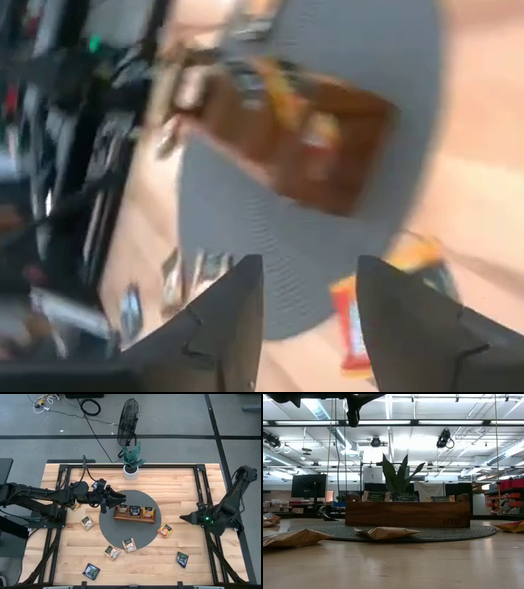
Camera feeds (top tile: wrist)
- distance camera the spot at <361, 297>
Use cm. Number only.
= 10.1
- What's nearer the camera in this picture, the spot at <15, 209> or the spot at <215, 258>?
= spot at <215, 258>
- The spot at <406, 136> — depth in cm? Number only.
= 25.3
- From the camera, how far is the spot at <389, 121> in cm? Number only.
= 26.6
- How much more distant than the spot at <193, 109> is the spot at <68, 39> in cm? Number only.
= 51.3
